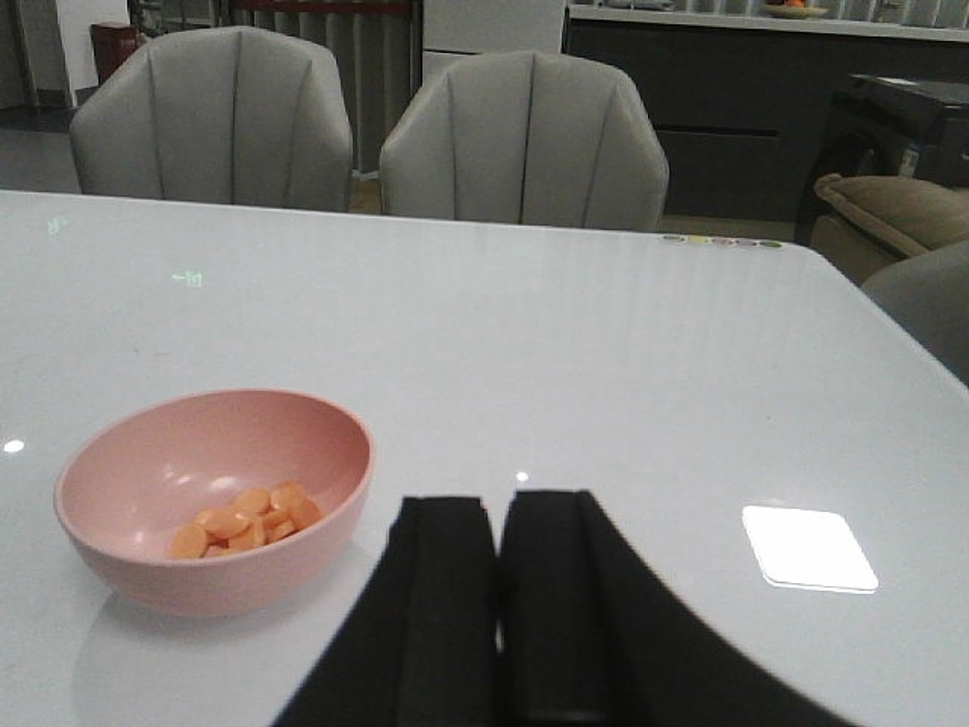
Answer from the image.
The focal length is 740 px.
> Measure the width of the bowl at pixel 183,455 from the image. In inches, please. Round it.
5
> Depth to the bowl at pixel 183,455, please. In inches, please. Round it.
15
